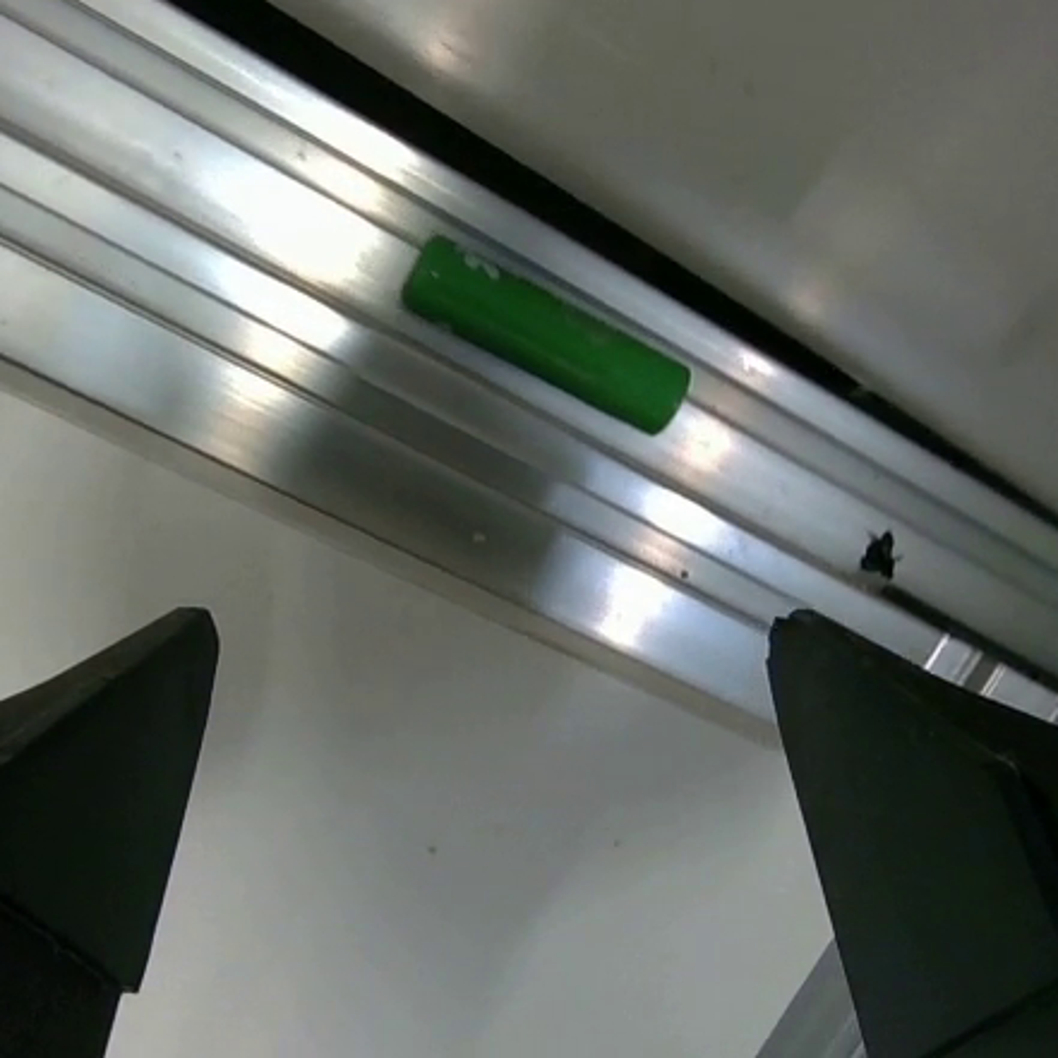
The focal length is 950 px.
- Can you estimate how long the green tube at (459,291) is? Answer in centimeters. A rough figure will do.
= 7
